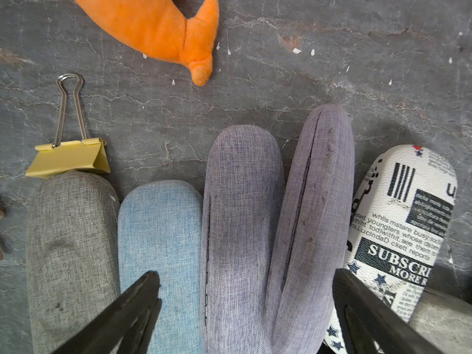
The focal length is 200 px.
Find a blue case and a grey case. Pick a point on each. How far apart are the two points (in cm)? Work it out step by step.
Blue case: at (159, 233), depth ~ 13.7 cm
Grey case: at (69, 248), depth ~ 14.0 cm
Offset in the image plane ~ 6.5 cm
Depth offset = 14.0 - 13.7 = 0.3 cm
Distance = sqrt(offset in the image plane**2 + depth offset**2) = sqrt(6.5**2 + 0.3**2) = 6.5 cm
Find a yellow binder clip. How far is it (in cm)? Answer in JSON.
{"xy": [69, 155], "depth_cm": 15.9}
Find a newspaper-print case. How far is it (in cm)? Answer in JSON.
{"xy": [402, 217], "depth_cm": 14.1}
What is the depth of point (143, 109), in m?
0.175
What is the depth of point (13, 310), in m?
0.171
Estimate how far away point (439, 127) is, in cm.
18.0
